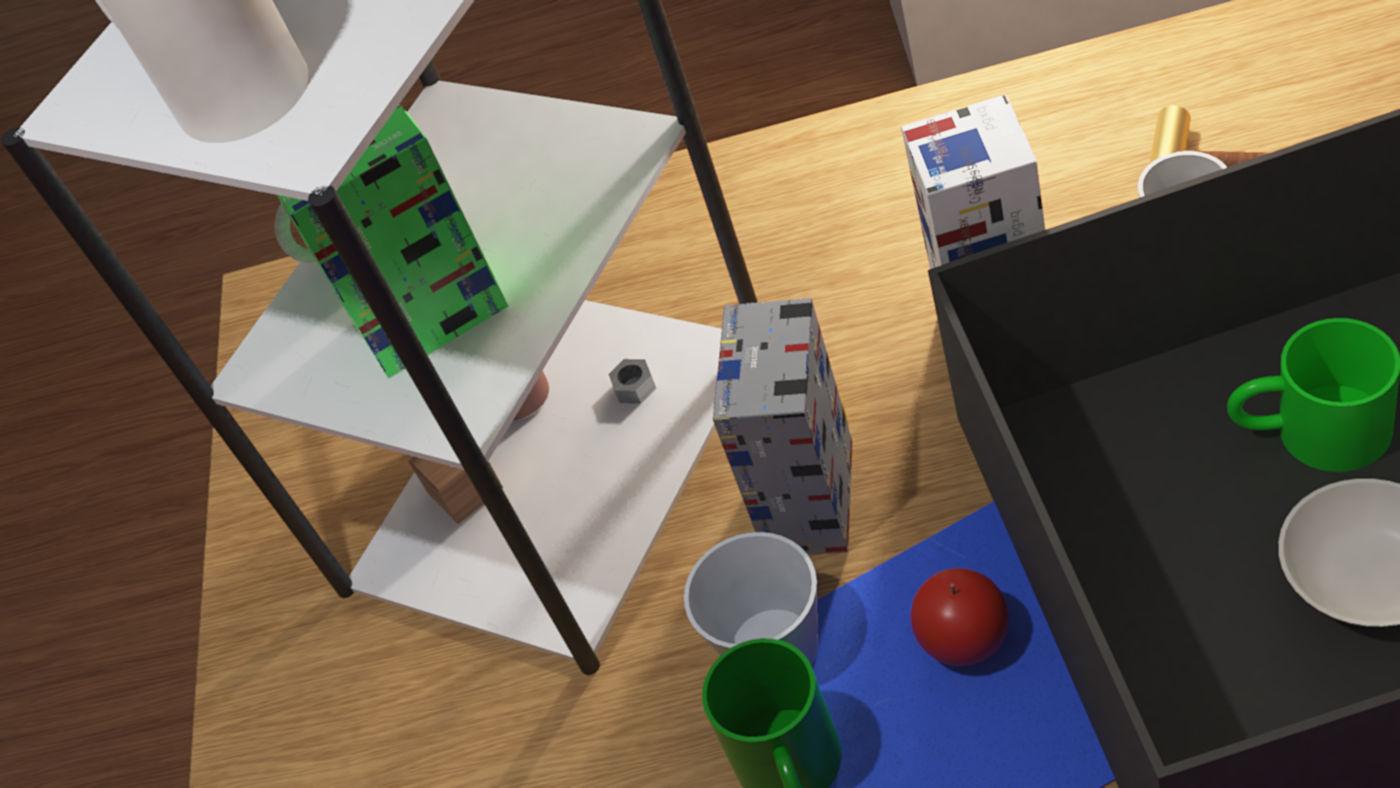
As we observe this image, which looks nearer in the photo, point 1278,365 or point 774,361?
point 774,361

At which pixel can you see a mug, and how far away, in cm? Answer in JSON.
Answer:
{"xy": [1333, 376], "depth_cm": 125.5}

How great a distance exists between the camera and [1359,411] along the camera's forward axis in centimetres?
117.1

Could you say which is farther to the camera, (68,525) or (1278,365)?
(68,525)

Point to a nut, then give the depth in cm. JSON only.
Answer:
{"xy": [635, 389], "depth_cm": 139.5}

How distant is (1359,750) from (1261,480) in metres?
0.29

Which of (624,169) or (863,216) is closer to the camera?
(624,169)

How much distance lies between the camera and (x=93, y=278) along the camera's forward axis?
2.99m

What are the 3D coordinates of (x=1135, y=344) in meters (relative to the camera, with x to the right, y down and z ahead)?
(0.322, -0.037, 1.306)

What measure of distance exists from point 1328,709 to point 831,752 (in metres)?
0.32

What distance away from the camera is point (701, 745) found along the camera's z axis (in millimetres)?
1213

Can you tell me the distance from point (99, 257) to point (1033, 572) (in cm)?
63.2

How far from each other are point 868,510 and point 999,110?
30.4 centimetres

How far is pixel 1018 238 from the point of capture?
124.8 cm

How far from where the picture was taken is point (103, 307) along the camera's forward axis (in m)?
2.94

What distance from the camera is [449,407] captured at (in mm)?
1033

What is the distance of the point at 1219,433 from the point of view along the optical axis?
1.27 m

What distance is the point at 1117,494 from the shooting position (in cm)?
125.5

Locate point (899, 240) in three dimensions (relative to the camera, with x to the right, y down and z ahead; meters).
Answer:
(0.165, -0.127, 1.459)
